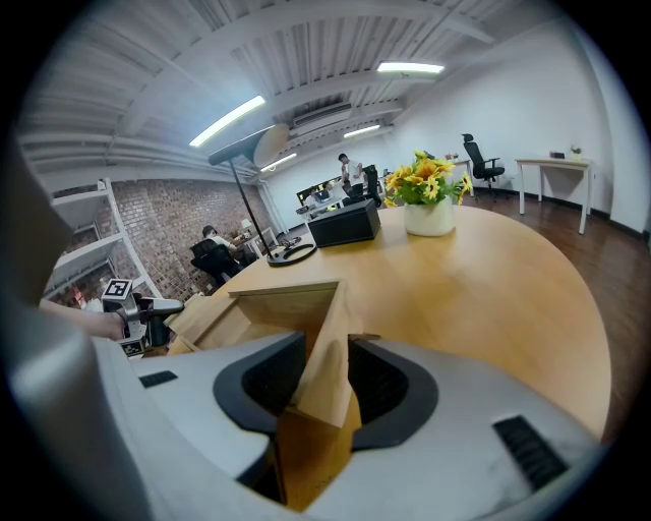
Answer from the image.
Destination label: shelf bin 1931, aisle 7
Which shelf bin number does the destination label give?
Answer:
Shelf bin 1931
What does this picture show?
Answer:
A gripper reaches toward an open wooden box at a round-edged wooden table with a lamp, a black box and potted flowers, in an office with people in the background.
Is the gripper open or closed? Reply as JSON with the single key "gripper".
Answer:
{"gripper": "open"}
In this picture, how far from the camera is the point at <386, 235>? Give it in inches.
Answer:
17.0 in
how far away is the open box @ <265, 306> from the camera in this shot
Give it in inches.
Answer:
8.7 in
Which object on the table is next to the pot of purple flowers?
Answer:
The flowers in the pot are yellow, not purple, and a black box is next to them.
What distance is the point at <312, 393> from the camera at? Give it in inches.
Answer:
3.3 in
